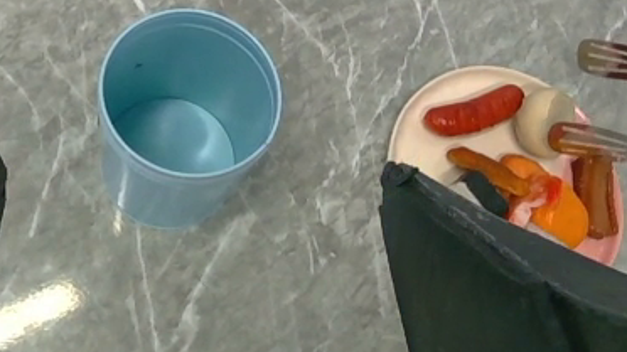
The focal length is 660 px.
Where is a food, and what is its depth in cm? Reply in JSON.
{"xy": [491, 108], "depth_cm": 54.7}
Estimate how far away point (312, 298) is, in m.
0.501
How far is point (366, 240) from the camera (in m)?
0.524
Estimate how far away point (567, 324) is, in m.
0.070
